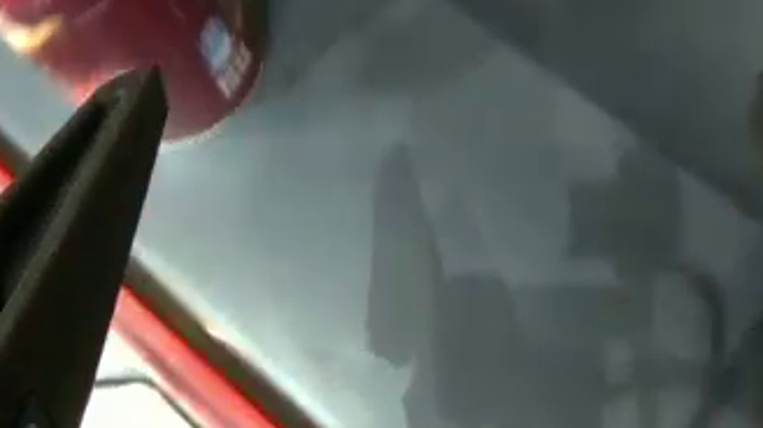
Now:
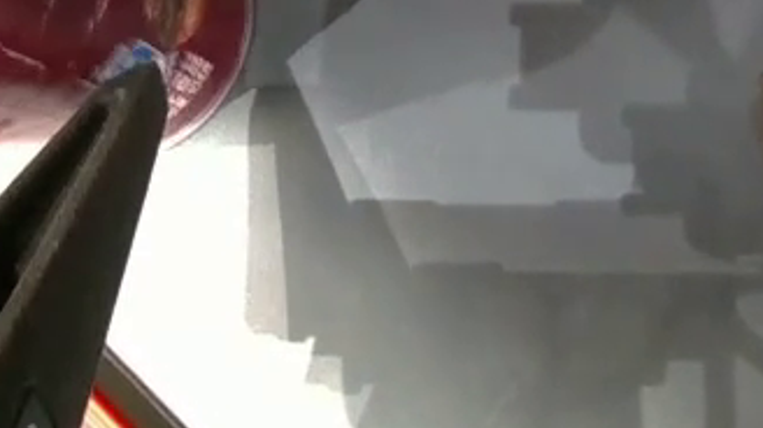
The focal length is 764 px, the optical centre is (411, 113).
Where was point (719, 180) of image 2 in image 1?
[580, 159]
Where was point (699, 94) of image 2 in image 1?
[564, 105]
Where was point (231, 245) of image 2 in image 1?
[249, 204]
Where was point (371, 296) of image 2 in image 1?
[344, 236]
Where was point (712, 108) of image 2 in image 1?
[574, 113]
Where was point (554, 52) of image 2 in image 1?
[467, 79]
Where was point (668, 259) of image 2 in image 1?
[546, 210]
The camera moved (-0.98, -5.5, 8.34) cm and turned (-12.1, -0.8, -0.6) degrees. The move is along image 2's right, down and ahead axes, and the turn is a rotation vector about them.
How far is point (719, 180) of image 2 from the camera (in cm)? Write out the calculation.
In image 1: (580, 159)
Lens distortion: small
Corrected for the turn = (580, 159) rotated by (12.1, 0.8, 0.6) degrees = (593, -2)
Disparity in y = -2 - 180 = -182 px
Pixels from centre = -2 - 113 = -115 px
Depth = (focal length × move down - pixels from centre × move ahead) / disparity = (764 × (-5.5) - (-115) × 8.34) / (-182) = (-4202 - (-959.1)) / (-182) = -3242.9 / (-182) = 17.8 cm
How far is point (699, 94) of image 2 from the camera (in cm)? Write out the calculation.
In image 1: (564, 105)
Lens distortion: small
Corrected for the turn = (564, 105) rotated by (12.1, 0.8, 0.6) degrees = (580, -58)
Disparity in y = -58 - 94 = -152 px
Pixels from centre = -58 - 113 = -171 px
Depth = (focal length × move down - pixels from centre × move ahead) / disparity = (764 × (-5.5) - (-171) × 8.34) / (-152) = (-4202 - (-1426.14)) / (-152) = -2775.86 / (-152) = 18.3 cm
